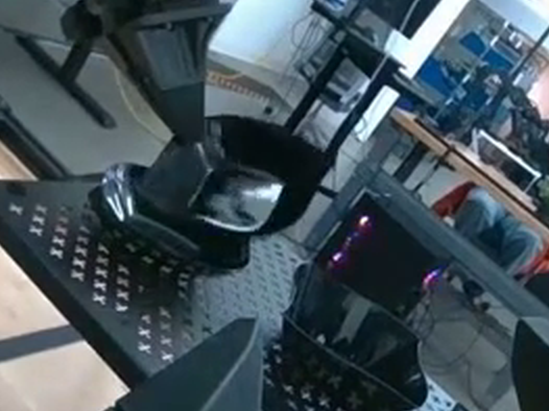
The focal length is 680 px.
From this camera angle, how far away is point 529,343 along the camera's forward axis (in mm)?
95

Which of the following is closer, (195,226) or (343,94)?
(195,226)

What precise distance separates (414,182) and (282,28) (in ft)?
6.22

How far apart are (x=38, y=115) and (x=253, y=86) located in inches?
86.74

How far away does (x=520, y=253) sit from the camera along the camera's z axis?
3.52 meters

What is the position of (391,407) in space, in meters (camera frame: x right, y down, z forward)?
(0.059, 0.101, 0.332)

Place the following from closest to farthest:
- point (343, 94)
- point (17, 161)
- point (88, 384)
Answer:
point (88, 384) < point (17, 161) < point (343, 94)

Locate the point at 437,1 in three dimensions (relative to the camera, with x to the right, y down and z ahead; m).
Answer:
(0.855, -1.067, 3.496)

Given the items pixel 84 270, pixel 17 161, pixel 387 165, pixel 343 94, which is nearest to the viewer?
pixel 84 270

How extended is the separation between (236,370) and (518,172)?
3321 mm

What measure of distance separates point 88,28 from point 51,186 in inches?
4.29

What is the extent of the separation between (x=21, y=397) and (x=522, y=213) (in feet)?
9.30

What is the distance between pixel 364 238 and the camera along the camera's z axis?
3.04 m

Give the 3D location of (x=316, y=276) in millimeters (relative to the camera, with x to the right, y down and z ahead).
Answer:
(25, 41, 393)

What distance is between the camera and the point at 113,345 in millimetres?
293

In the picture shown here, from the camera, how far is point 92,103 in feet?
10.78

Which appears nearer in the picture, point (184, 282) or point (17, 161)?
point (184, 282)

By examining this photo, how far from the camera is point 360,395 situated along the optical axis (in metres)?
0.33

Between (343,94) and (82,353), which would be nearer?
(82,353)

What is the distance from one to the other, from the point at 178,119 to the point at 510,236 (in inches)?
136.09

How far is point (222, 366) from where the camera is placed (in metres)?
0.09

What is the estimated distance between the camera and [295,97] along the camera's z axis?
447.2 cm

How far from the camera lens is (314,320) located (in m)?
0.38
